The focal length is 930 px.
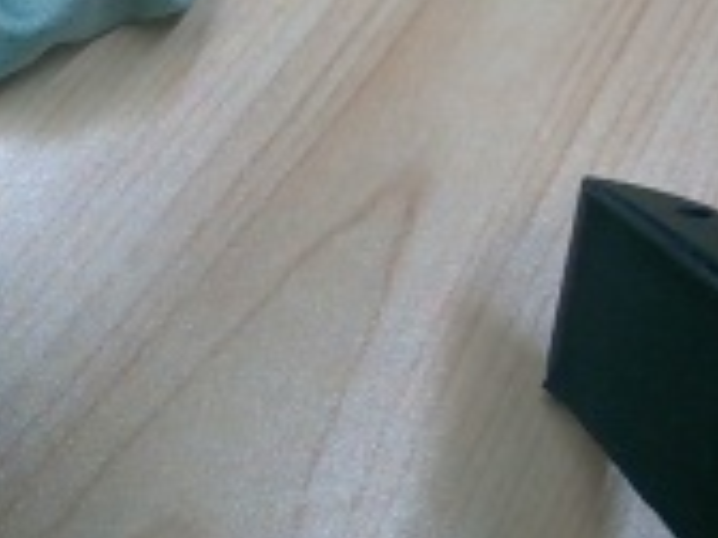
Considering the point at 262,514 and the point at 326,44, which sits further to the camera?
the point at 326,44

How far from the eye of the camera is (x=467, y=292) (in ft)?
0.374

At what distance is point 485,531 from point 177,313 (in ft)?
0.131

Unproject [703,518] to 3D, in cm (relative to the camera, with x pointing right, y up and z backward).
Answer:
(2.6, -2.0, -8.2)

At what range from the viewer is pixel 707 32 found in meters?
0.138

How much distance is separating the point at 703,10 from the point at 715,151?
2.3 cm

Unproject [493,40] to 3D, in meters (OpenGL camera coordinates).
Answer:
(0.017, 0.031, -0.131)

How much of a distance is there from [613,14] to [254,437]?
0.256ft

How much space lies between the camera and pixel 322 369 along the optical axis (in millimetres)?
106

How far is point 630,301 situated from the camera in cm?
8.8

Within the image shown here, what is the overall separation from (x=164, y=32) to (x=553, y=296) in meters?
0.059

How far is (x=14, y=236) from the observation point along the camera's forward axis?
0.343ft

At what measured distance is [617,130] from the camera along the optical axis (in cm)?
12.8

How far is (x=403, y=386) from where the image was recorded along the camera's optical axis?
0.108 metres

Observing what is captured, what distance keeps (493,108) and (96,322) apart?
5.8 cm

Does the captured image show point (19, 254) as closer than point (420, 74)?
Yes

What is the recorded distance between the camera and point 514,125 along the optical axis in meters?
0.125

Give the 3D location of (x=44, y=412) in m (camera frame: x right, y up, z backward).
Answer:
(-0.034, -0.016, -0.097)

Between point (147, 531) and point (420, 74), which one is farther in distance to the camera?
point (420, 74)

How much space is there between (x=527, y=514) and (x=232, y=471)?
1.23 inches

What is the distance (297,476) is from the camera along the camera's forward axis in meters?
0.101
